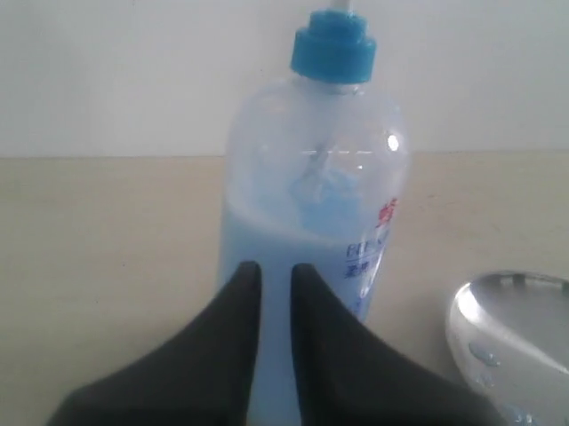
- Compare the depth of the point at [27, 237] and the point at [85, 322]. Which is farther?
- My answer is the point at [27, 237].
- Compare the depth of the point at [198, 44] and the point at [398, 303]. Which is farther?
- My answer is the point at [198, 44].
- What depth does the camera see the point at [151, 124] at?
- Roughly 0.516 m.
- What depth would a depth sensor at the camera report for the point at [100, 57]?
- I'd say 0.466 m.
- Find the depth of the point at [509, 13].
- Depth: 0.532 m.
